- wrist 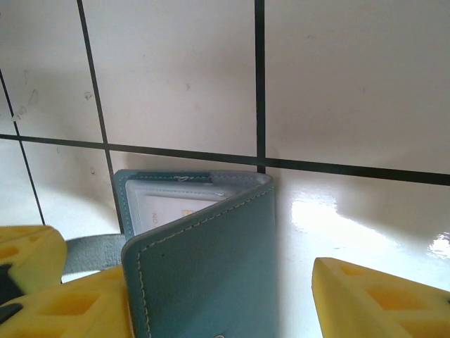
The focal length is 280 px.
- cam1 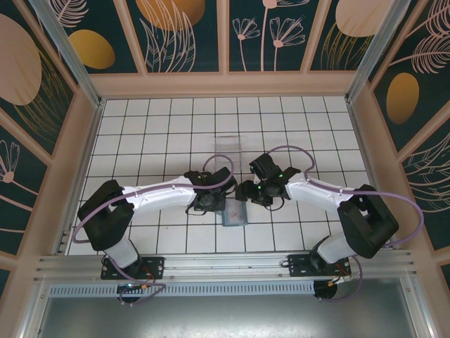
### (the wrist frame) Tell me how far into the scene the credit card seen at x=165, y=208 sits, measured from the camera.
14.3 cm

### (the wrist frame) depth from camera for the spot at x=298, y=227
12.3 cm

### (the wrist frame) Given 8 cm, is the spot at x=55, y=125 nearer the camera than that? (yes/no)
No

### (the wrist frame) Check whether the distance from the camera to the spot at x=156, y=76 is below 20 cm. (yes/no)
Yes

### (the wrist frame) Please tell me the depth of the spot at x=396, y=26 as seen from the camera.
8.5 cm

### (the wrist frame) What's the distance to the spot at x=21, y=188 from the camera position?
23.8 cm

